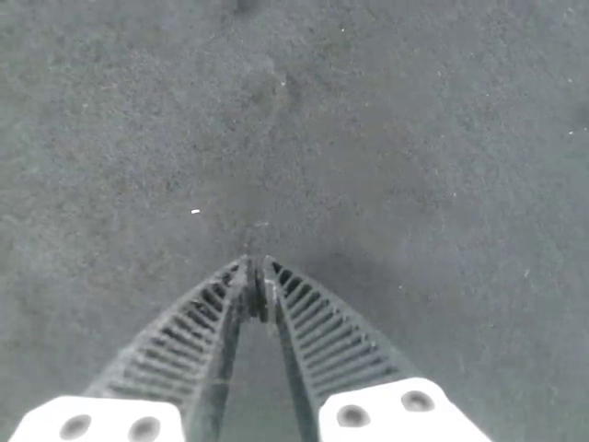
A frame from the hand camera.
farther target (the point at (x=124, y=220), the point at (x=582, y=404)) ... point at (x=582, y=404)
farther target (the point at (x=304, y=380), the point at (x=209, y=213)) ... point at (x=209, y=213)
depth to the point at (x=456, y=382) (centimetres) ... 15.4
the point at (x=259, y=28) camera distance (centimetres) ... 15.0
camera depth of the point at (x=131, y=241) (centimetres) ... 13.9
